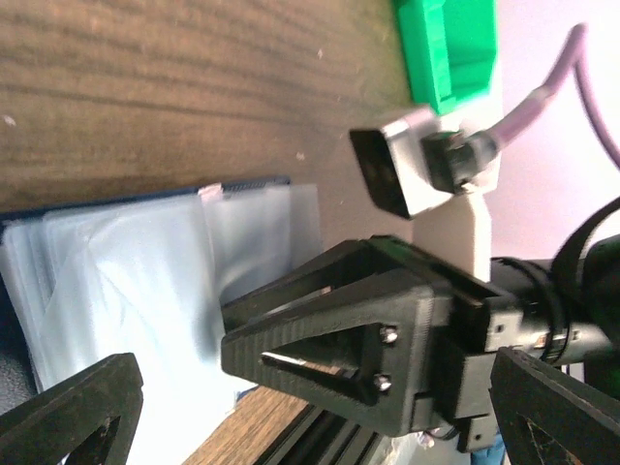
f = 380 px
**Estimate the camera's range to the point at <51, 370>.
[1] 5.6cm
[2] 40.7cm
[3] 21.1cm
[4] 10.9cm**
4

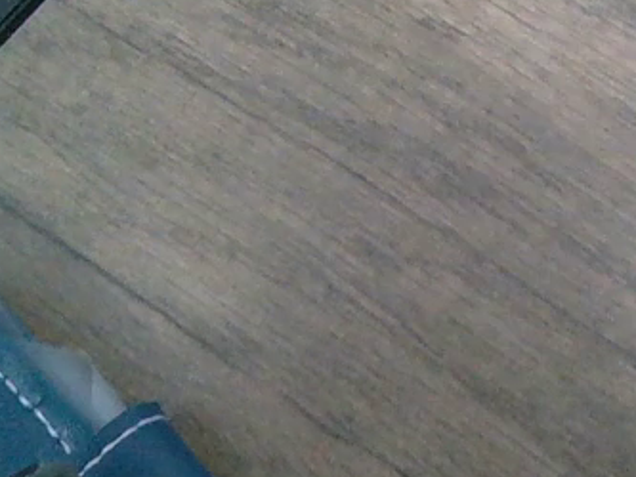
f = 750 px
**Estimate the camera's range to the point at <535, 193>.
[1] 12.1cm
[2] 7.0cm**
1

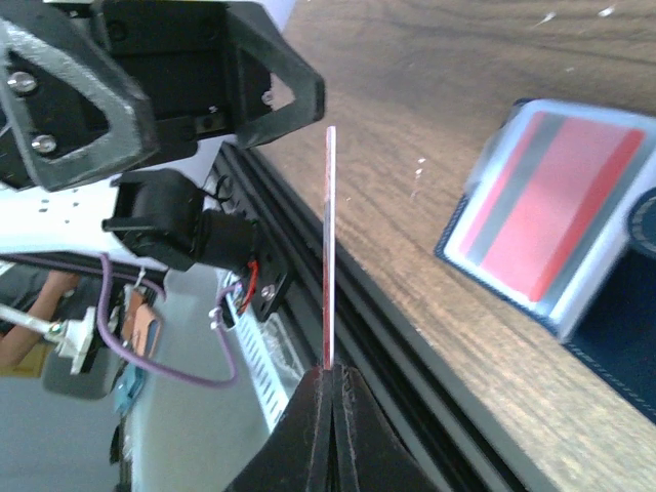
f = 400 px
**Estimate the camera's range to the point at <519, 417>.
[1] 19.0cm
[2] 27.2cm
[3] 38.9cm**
1

